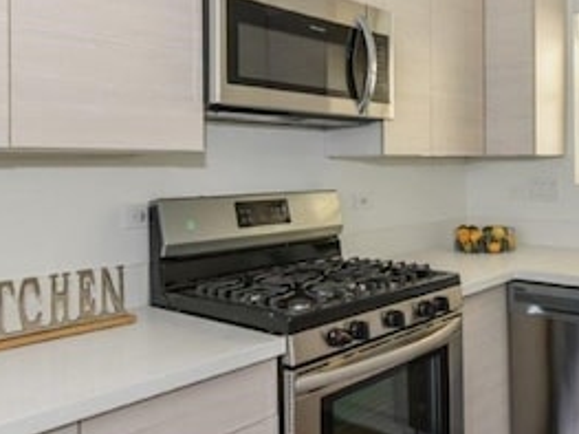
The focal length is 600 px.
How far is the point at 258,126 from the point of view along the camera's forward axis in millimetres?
2347

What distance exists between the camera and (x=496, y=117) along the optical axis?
9.13ft

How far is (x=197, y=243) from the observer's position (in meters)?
2.06

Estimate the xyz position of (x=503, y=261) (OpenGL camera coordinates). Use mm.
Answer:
(1001, -205, -2666)

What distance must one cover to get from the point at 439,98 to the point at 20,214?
164 centimetres

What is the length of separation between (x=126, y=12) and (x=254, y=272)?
3.21ft

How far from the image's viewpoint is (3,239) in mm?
1805

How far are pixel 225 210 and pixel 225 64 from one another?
576 mm

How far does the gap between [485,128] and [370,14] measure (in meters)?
1.02

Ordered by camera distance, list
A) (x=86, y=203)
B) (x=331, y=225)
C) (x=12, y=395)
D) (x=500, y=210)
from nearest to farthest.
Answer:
1. (x=12, y=395)
2. (x=86, y=203)
3. (x=331, y=225)
4. (x=500, y=210)

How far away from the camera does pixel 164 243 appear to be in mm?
1989

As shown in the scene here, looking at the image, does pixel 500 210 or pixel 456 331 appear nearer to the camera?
pixel 456 331

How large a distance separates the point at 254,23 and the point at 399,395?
125 centimetres

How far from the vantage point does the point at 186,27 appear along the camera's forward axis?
1728mm

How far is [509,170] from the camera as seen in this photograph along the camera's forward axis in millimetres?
3144

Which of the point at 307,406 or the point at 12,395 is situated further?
the point at 307,406

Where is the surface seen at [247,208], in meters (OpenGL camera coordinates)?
(-0.13, 0.04, -2.22)

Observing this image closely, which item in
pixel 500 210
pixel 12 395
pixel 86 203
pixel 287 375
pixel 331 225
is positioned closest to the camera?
pixel 12 395

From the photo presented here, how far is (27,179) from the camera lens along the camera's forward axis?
1840 mm

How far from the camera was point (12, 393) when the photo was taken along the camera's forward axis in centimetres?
136

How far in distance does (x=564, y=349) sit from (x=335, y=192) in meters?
1.12

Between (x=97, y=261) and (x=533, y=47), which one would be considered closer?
(x=97, y=261)

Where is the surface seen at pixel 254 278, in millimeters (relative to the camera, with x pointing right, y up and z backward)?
(-98, -199, -2104)
